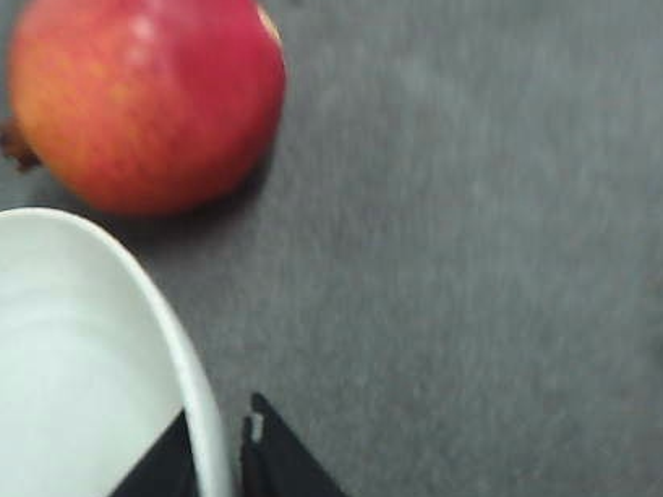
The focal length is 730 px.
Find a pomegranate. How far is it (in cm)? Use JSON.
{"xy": [146, 78], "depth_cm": 18.8}
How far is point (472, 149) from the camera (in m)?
0.22
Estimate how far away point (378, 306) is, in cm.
20.6
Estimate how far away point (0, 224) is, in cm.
17.1
